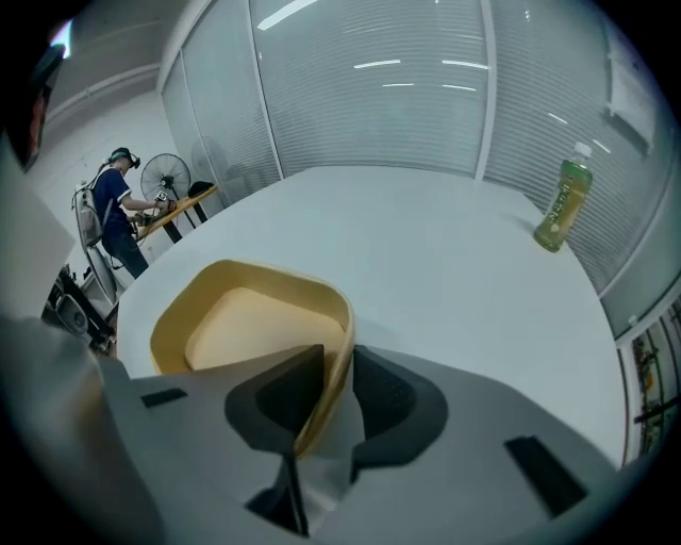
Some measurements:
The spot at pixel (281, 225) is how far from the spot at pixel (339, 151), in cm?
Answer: 62.1
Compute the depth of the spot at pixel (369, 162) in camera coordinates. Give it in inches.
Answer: 26.1
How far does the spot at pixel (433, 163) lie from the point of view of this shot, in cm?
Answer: 53.3
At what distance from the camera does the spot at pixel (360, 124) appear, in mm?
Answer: 554
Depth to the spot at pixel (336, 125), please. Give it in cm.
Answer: 59.6
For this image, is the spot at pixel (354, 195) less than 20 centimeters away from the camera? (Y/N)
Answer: N
